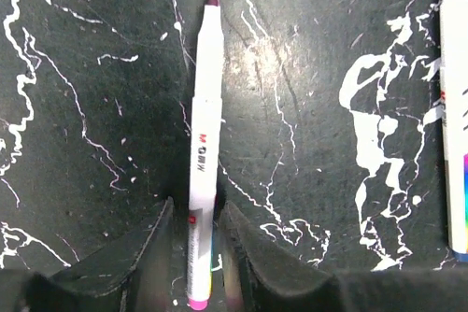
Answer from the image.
- is the blue cap at pixel 461,257 on the gripper's right side
Format: JSON
- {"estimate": true}
- Tell the distance of the fingers tips to the white pen at pixel 206,112. (Unit: inches) Format: JSON
- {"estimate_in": 1.7}
